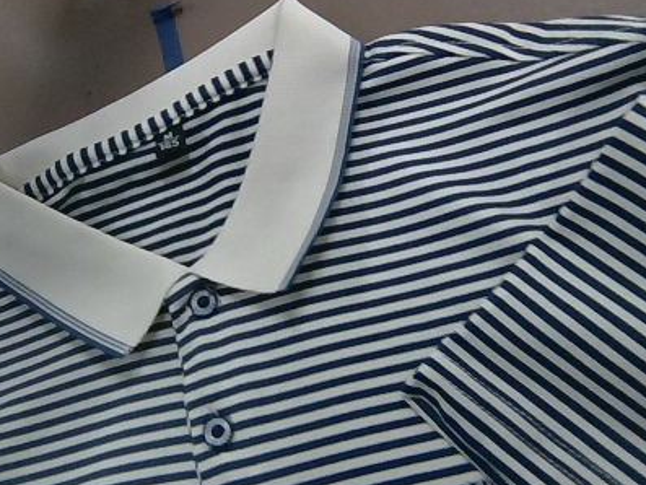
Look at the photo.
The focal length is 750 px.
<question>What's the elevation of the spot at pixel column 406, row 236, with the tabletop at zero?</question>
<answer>roughly 0.0 inches</answer>
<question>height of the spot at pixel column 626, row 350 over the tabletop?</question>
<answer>roughly 0.7 inches</answer>
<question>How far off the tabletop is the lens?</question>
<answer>roughly 11.0 inches</answer>
